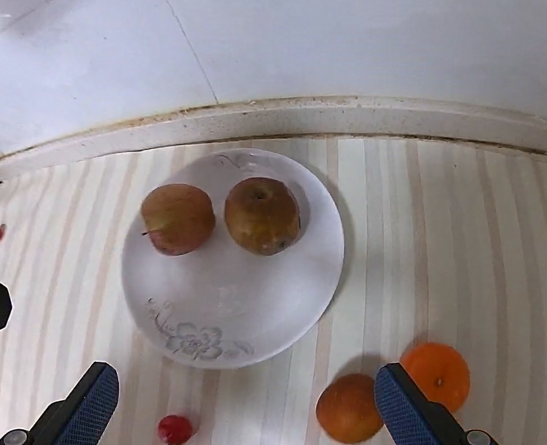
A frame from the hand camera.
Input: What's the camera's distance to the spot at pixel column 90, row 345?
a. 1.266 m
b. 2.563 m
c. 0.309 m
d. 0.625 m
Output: c. 0.309 m
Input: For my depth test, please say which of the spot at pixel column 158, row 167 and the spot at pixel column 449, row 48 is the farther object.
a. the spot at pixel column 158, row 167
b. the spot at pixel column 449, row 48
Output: a. the spot at pixel column 158, row 167
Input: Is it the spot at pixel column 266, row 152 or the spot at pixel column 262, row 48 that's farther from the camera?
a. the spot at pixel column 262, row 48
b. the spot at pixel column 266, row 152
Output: b. the spot at pixel column 266, row 152
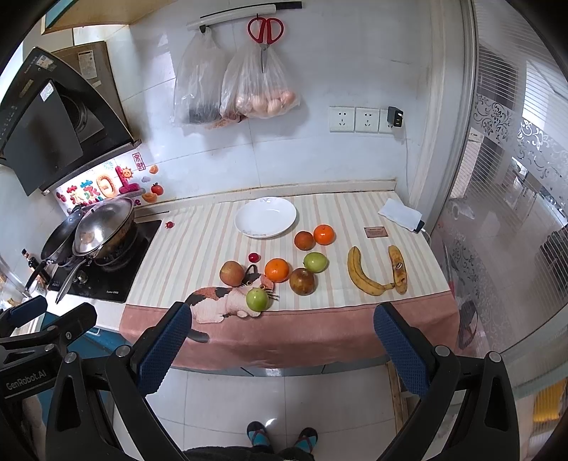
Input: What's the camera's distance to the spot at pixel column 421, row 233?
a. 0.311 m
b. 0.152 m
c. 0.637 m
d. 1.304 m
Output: c. 0.637 m
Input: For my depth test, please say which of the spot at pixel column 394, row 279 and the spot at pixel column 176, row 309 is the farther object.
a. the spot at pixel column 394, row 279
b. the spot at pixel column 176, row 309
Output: a. the spot at pixel column 394, row 279
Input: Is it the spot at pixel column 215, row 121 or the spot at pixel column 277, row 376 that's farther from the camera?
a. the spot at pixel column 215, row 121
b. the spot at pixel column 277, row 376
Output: b. the spot at pixel column 277, row 376
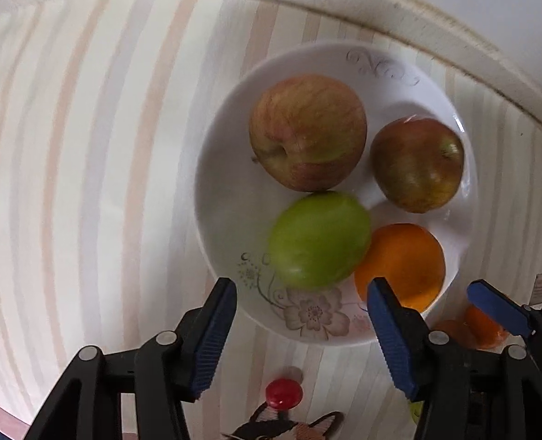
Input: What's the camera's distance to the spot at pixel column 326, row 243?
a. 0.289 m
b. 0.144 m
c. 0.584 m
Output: b. 0.144 m
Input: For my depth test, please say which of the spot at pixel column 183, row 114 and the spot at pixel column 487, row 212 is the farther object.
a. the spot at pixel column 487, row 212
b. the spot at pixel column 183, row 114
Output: a. the spot at pixel column 487, row 212
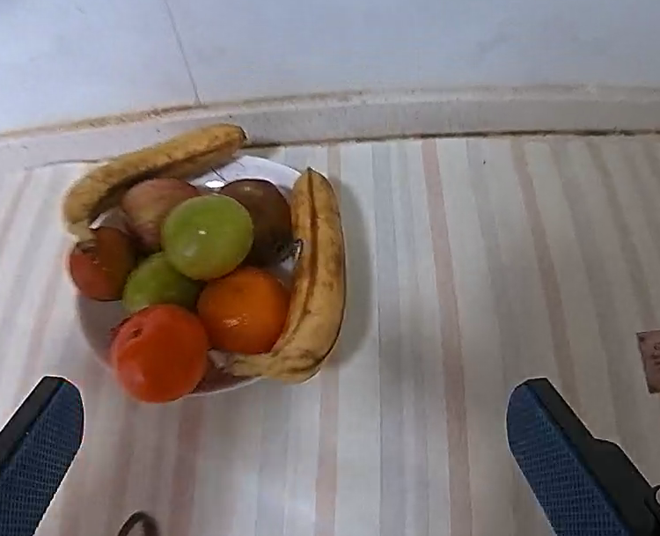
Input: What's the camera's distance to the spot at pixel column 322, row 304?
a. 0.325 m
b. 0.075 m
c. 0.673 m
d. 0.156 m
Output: a. 0.325 m
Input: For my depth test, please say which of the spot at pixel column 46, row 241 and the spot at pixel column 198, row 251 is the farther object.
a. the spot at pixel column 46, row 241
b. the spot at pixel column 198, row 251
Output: a. the spot at pixel column 46, row 241
